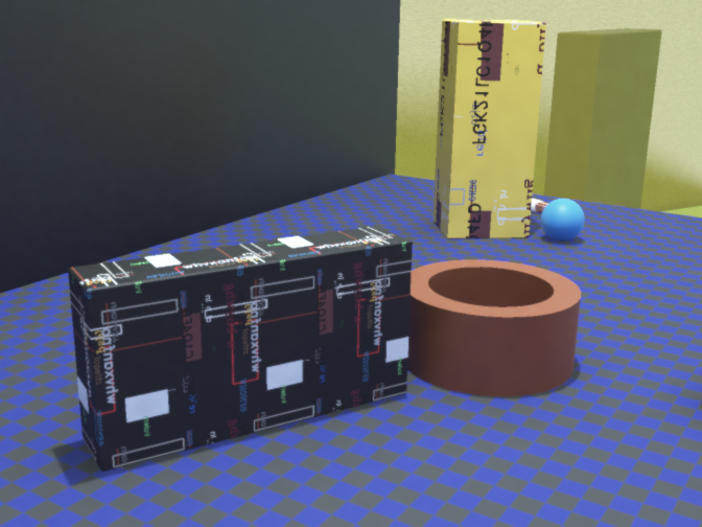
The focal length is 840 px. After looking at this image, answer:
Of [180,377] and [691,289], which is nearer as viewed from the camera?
[180,377]

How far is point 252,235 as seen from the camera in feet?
2.60

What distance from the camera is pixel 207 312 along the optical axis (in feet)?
1.31

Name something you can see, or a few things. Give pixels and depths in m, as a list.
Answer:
- ball (562, 220): 0.769 m
- box (487, 127): 0.764 m

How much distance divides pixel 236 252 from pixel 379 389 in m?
0.11

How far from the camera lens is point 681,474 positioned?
0.40 m

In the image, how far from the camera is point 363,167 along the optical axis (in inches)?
40.51

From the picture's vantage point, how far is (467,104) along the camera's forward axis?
756 millimetres

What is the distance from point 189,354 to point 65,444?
8.1 cm

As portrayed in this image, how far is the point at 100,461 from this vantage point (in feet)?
1.29

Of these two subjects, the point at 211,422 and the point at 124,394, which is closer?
the point at 124,394

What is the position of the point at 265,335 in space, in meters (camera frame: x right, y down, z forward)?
(-0.042, 0.036, 0.420)

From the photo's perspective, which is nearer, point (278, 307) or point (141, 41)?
point (278, 307)

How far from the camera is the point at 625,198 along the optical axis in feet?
8.94

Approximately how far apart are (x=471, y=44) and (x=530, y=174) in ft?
0.43

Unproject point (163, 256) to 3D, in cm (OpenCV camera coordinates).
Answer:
(-9.2, -0.3, 41.5)

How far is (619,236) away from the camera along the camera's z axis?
81.1cm

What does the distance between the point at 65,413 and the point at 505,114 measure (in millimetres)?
479
